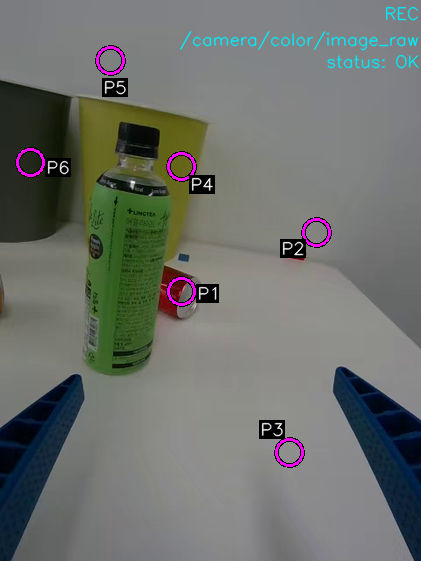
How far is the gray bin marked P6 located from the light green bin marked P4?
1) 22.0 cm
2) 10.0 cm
1

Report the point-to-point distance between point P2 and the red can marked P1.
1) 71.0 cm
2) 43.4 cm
2

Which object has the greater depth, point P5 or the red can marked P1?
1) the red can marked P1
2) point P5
2

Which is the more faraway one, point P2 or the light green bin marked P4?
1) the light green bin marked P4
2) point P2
2

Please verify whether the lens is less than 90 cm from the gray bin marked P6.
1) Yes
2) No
1

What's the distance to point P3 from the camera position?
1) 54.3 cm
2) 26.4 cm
2

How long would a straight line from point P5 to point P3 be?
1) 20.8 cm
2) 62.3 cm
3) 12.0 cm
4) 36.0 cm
2

